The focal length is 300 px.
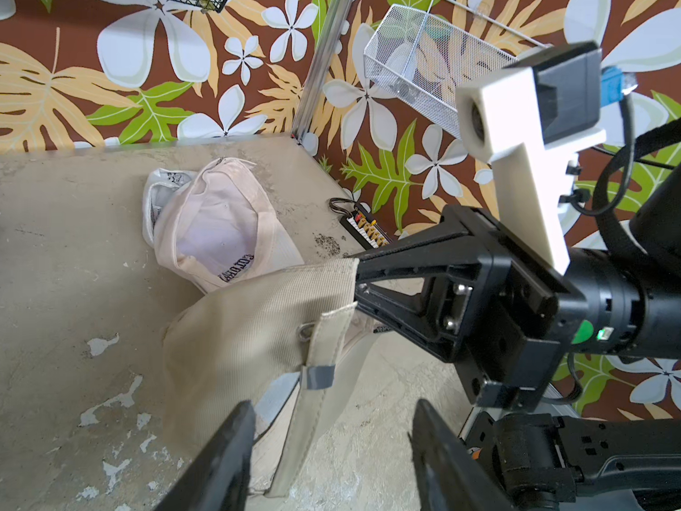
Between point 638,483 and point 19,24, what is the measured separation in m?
0.886

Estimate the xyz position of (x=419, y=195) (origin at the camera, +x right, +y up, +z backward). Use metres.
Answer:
(0.183, 0.132, -0.704)

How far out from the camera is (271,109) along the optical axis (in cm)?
77.1

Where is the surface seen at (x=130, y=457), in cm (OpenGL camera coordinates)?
(-21.0, -18.9, -30.5)

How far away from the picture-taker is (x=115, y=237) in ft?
1.437

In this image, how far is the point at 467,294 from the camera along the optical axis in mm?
152

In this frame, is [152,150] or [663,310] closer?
[663,310]

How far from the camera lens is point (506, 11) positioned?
493 millimetres

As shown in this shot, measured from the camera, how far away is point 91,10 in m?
0.421

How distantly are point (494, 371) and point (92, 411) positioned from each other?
0.382 m

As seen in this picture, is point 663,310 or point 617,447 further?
point 617,447

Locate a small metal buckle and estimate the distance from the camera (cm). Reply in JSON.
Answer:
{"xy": [305, 329], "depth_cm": 15.5}

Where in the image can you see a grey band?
(318, 377)

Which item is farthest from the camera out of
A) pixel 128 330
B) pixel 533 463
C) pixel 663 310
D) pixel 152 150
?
pixel 152 150

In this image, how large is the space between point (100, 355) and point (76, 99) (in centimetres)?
40.2

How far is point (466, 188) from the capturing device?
62.8 cm

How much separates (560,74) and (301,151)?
2.408ft

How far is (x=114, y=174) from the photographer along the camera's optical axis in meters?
0.505

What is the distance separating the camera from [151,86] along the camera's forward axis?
0.544m
